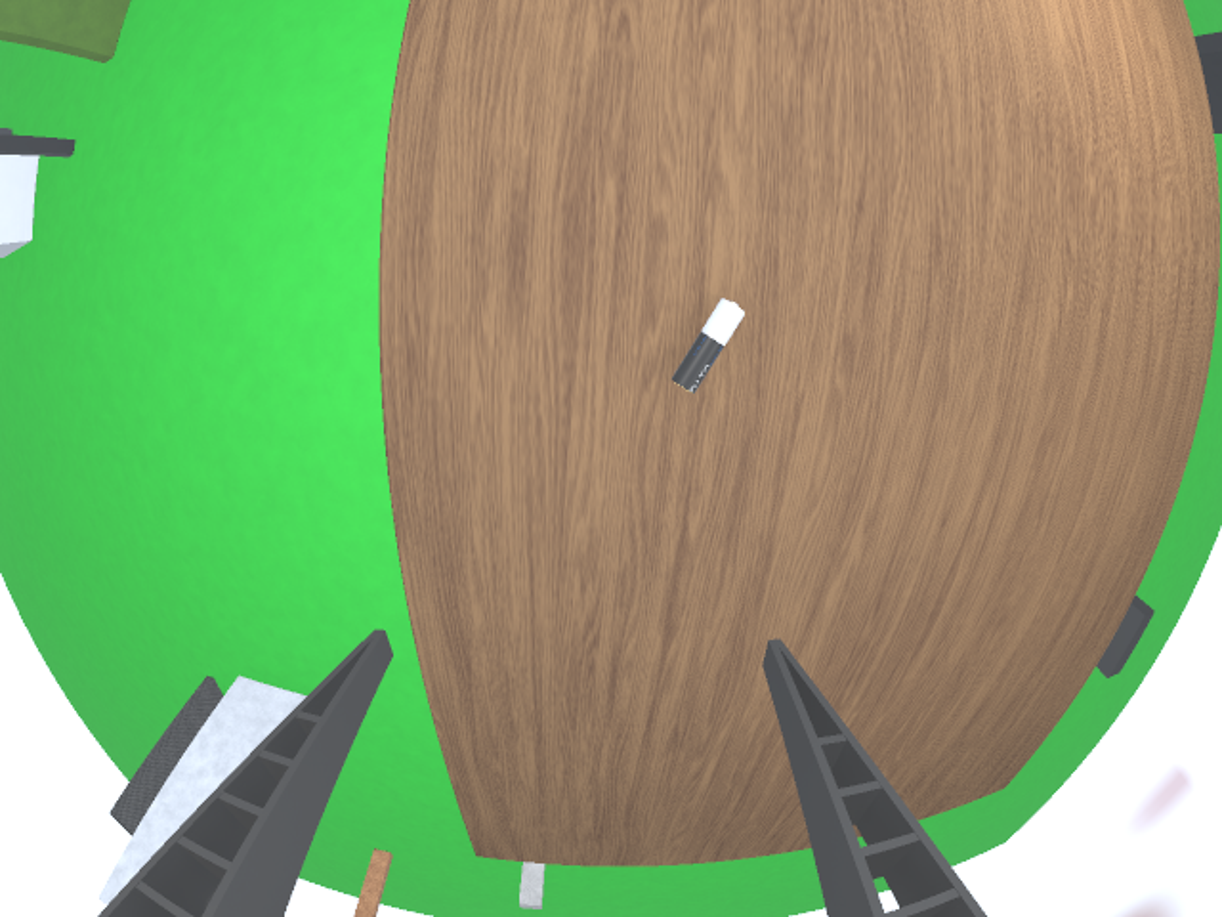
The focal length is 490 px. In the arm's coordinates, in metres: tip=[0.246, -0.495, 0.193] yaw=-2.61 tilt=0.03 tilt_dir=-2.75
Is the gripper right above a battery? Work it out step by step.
Battery: pixel (709, 344)
Spot straight below the gripper: (589, 424)
Offset right in the picture ≈ 0.060 m
Offset up in the picture ≈ 0.046 m
Picture right, in the arm's axes = (cos(yaw), sin(yaw)) = (cos(-2.61), sin(-2.61)) = (-0.862, -0.507)
Picture up, in the arm's axes = (-sin(yaw), cos(yaw)) = (0.507, -0.862)
Move = offset right × picture right + offset up × picture up = 0.060 × (-0.862, -0.507) + 0.046 × (0.507, -0.862) = (-0.028, -0.070) m
Target = tip + move = (0.246, -0.495) + (-0.028, -0.070) = (0.218, -0.565) m
Length of the move = √((-0.028)² + (-0.070)²) = 0.075 m
Lined up (within 0.02 m)? 0.075 ≥ 0.02, so no
